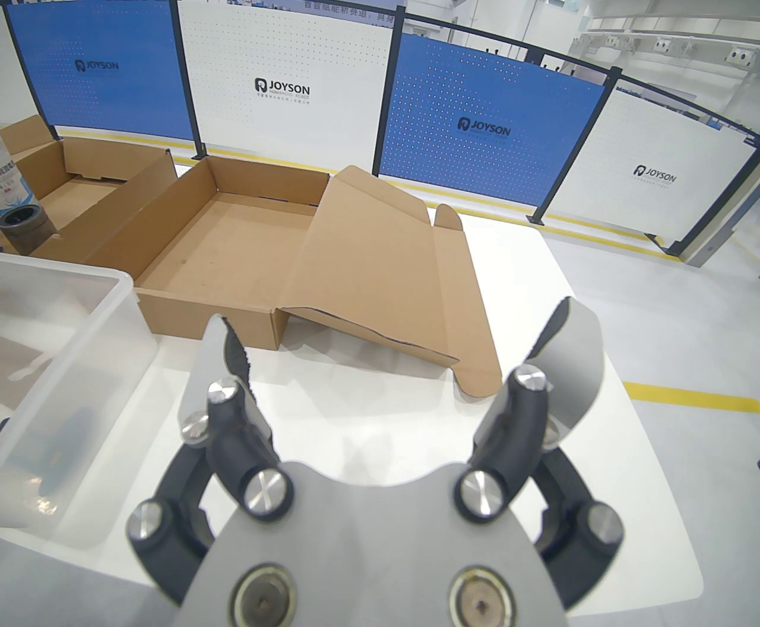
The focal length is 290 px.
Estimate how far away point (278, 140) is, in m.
2.259
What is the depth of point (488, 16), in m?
2.134
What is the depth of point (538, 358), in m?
0.085
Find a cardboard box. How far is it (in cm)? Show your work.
Location: (238, 240)
Edge pixels: (125, 223), (479, 294)
Span in pixels = √((479 − 125)² + (294 − 223)²) = 361 px
True span ≈ 48.0 cm
Distance from the camera = focal length × true span / span in pixels = 290 × 48.0 / 361 = 38.6 cm
